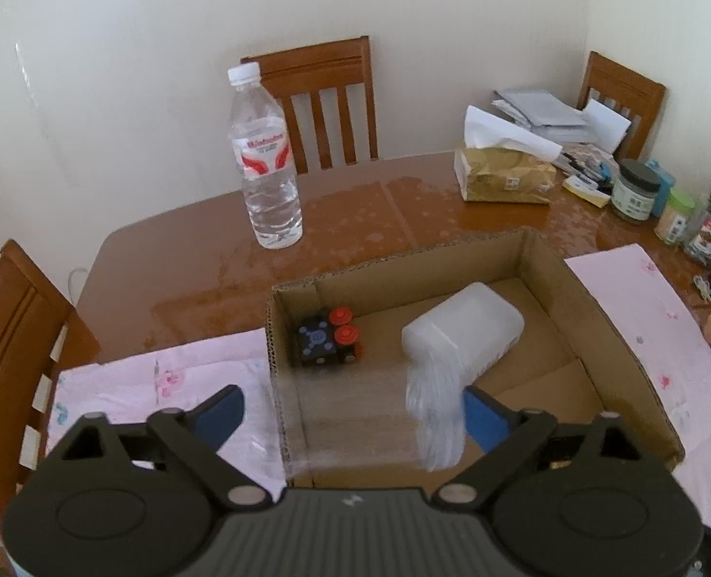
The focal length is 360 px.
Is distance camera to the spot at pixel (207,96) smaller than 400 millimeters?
no
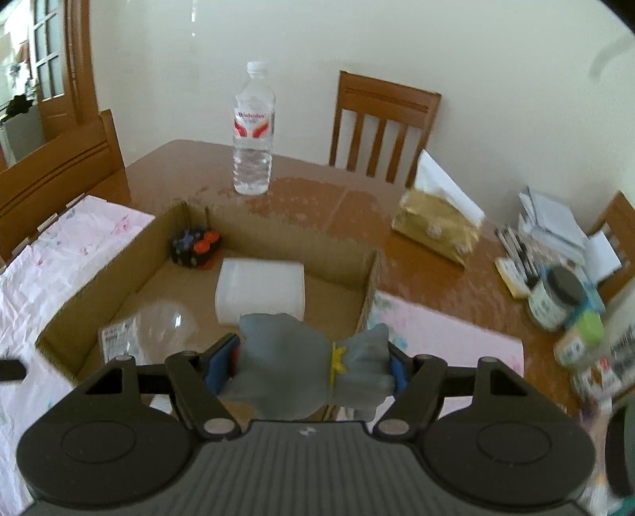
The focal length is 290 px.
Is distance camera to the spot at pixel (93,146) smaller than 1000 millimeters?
yes
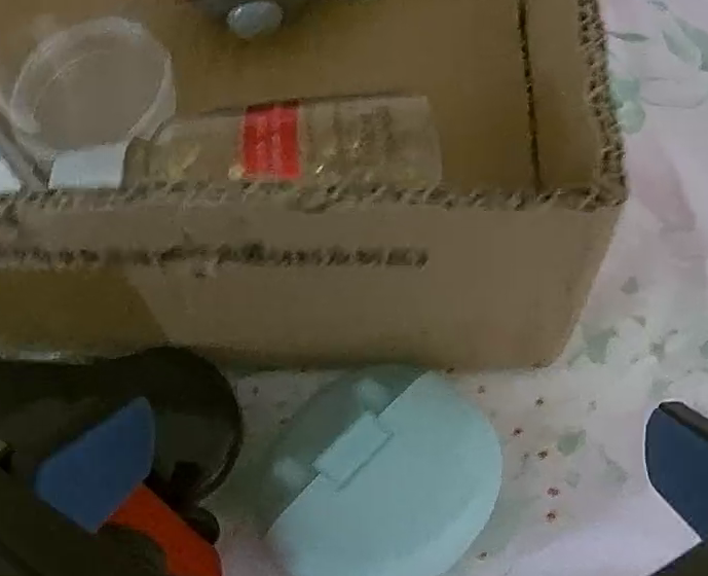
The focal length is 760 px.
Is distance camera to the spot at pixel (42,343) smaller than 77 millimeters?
no
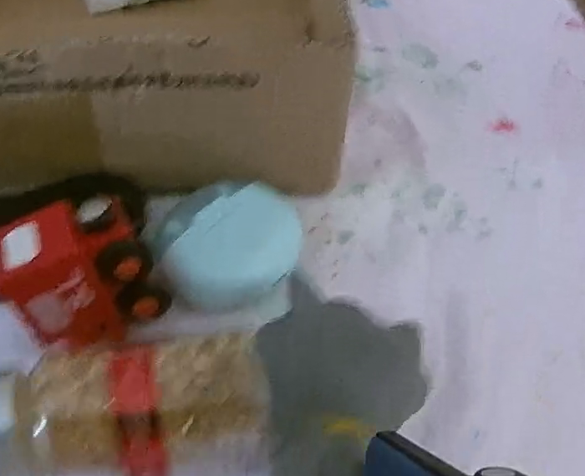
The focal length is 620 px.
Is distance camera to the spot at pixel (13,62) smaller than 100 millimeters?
no
